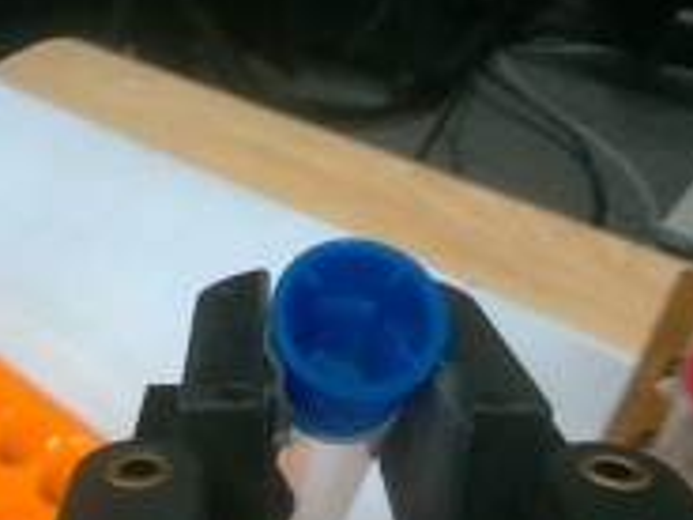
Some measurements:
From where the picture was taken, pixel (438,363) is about 8.5 centimeters away.
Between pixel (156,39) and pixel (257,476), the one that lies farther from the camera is pixel (156,39).
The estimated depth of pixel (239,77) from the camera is 155.1 centimeters.
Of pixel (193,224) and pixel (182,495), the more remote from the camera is pixel (193,224).
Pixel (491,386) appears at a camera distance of 7.9 centimeters.
